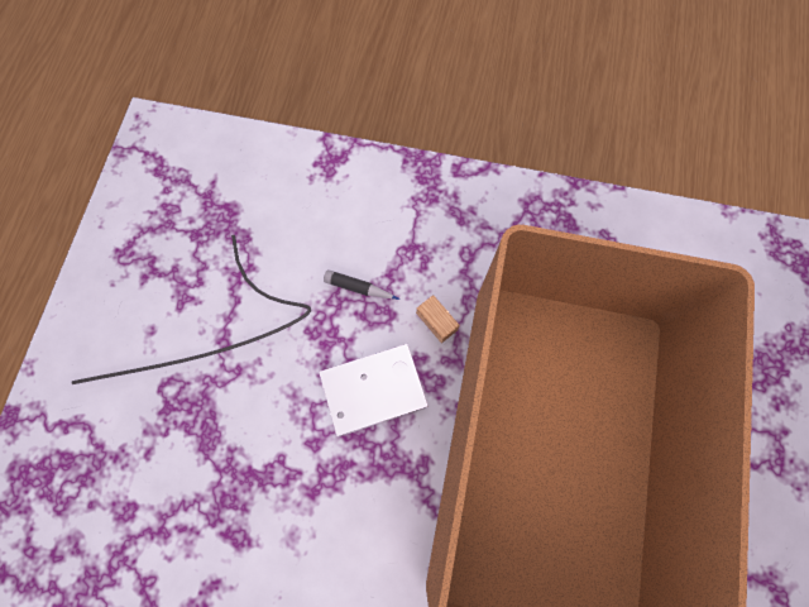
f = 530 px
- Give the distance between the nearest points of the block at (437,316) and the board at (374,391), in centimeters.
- 3.3 centimeters
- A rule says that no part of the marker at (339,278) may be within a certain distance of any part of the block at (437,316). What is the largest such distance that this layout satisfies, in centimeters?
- 2.4 centimeters
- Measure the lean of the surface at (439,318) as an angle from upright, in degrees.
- 90 degrees
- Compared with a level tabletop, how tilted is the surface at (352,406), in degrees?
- 0 degrees
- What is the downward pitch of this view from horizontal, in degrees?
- 74 degrees
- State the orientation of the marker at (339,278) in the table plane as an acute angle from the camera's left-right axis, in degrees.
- 18 degrees
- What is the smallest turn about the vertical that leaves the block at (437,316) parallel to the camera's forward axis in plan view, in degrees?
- 38 degrees
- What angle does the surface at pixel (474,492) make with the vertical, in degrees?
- 90 degrees
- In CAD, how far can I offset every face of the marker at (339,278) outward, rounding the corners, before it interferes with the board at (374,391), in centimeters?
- 5.5 centimeters
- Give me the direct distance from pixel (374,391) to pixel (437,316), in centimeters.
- 11.1 centimeters
